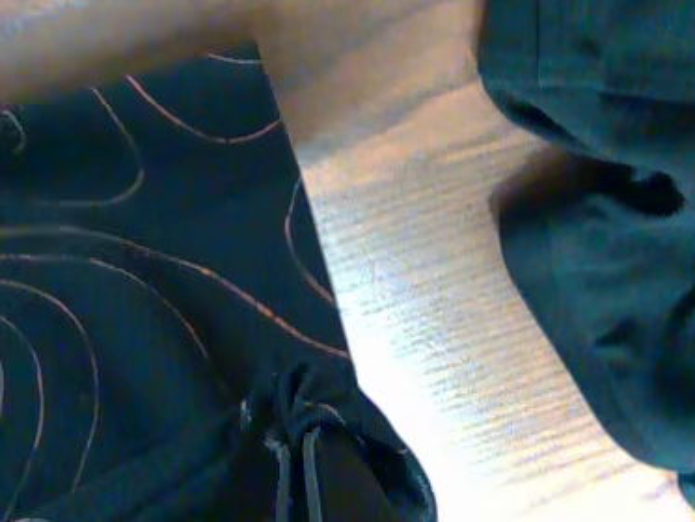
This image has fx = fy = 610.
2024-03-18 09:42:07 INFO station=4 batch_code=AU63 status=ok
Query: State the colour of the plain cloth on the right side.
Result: It is a dark green-teal colour.
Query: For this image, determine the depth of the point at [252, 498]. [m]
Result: About 0.067 m.
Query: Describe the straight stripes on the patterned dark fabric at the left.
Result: The lines are curved, not straight stripes.
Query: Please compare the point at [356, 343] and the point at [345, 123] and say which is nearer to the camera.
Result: The point at [345, 123].
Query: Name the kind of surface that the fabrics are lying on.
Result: They are lying on a light surface with a wood grain.
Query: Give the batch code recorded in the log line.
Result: AU63
